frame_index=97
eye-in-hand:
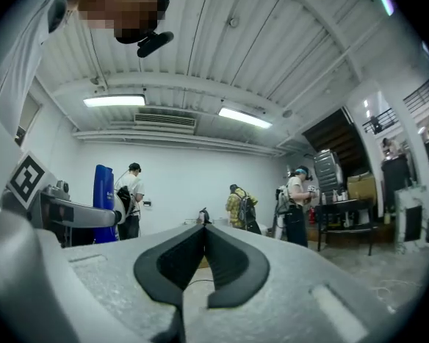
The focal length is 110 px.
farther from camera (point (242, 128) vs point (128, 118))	point (242, 128)
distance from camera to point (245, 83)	1.5 m
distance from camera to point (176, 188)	2.4 m
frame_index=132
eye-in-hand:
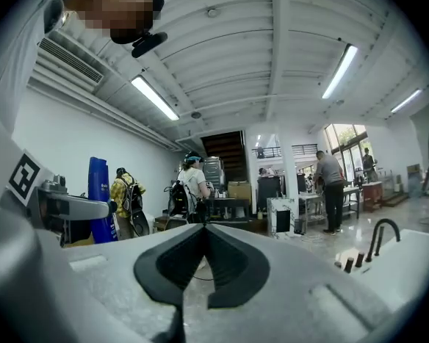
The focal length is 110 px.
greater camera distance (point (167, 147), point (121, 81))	point (167, 147)
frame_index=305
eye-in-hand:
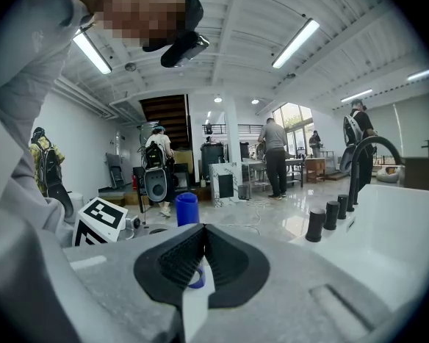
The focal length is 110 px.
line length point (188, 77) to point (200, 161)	2.1 m
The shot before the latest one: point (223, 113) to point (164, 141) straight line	1.9 m
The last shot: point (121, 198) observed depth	1.9 m
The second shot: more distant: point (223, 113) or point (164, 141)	point (164, 141)
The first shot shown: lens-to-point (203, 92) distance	1.7 m
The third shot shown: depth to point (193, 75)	2.0 m
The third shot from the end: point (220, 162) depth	3.0 m
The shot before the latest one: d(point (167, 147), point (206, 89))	2.5 m
